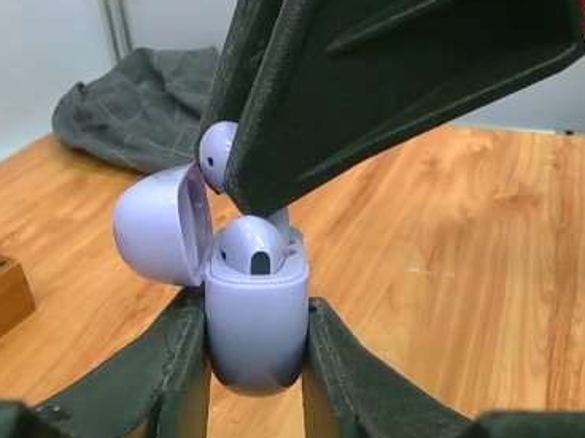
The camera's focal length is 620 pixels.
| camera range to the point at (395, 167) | 26.0in |
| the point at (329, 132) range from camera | 5.0in |
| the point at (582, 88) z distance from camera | 29.8in |
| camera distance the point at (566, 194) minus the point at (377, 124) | 18.0in |
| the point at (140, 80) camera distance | 31.5in |
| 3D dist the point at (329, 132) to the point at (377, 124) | 0.4in |
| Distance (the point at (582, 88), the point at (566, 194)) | 9.3in |
